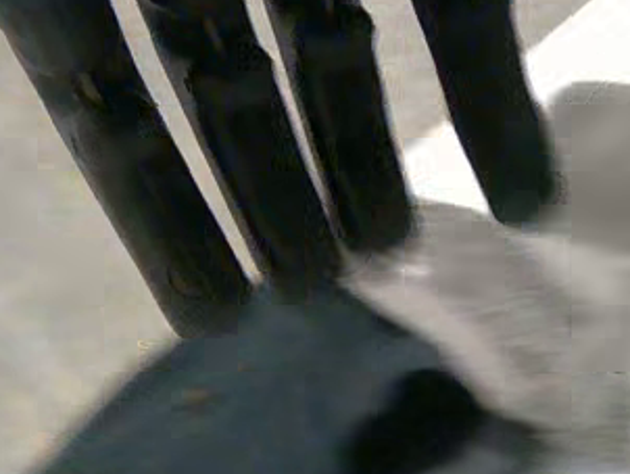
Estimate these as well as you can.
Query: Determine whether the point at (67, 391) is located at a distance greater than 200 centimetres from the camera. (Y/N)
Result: N
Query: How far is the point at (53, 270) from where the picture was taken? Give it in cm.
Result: 68.9
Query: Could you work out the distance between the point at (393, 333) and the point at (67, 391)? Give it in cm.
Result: 46.4
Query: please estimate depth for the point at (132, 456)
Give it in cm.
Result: 37.9
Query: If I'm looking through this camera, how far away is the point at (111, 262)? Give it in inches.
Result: 27.6
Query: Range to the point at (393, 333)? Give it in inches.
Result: 12.5
